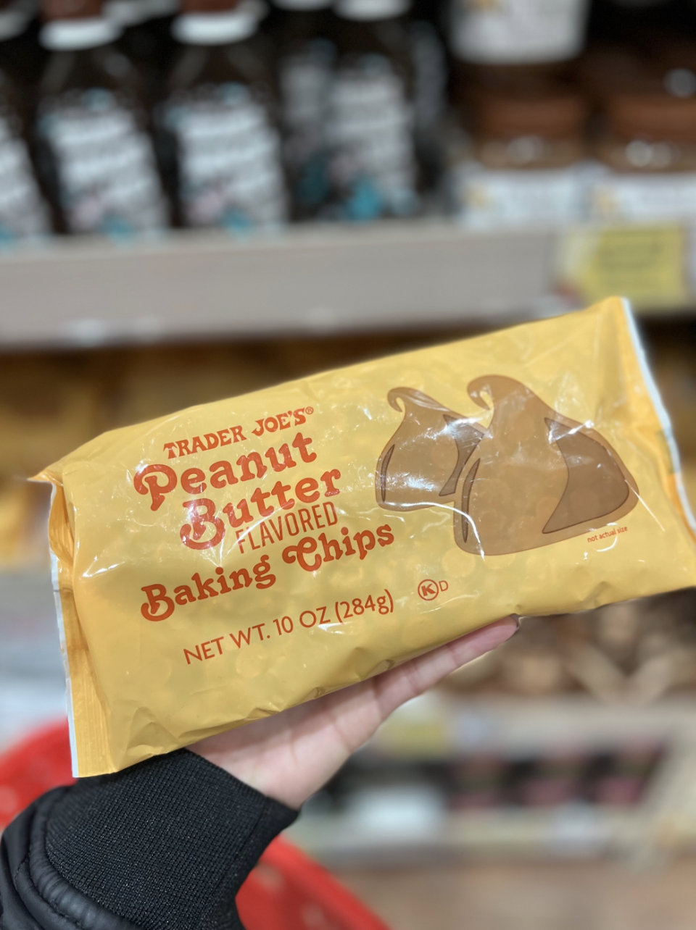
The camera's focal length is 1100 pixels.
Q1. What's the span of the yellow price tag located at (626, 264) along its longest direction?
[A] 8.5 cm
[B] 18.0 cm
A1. A

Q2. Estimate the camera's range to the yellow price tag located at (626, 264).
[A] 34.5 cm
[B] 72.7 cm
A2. B

